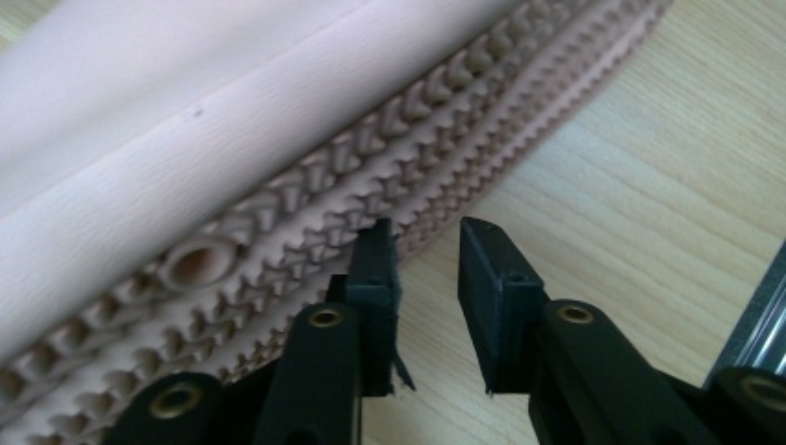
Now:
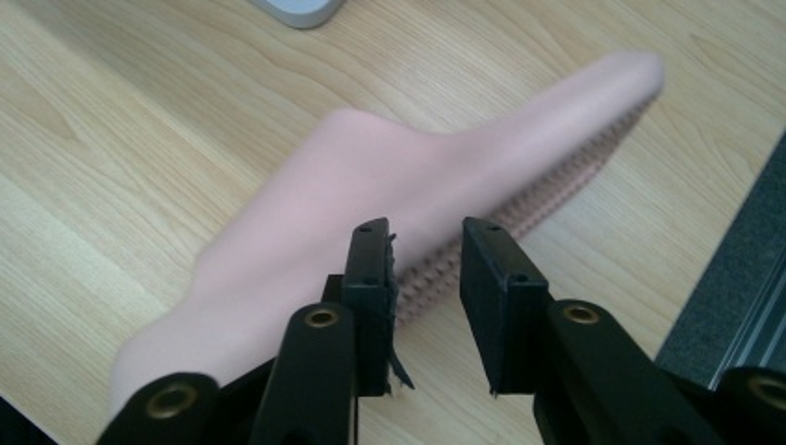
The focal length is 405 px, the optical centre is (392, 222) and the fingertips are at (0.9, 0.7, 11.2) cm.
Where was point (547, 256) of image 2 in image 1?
[572, 179]
